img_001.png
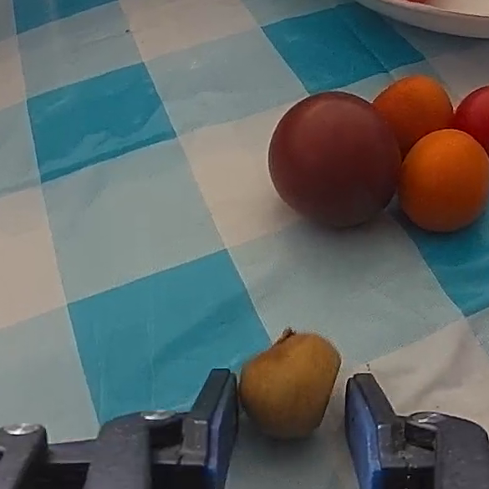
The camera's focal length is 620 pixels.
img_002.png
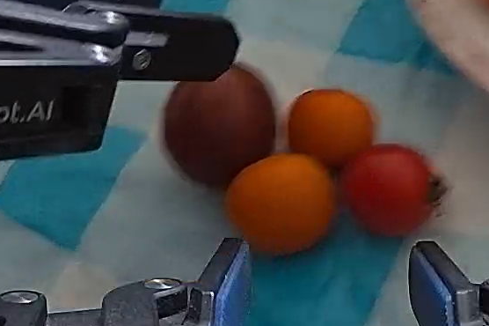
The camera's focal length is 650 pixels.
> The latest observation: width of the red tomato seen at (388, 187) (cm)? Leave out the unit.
2.8
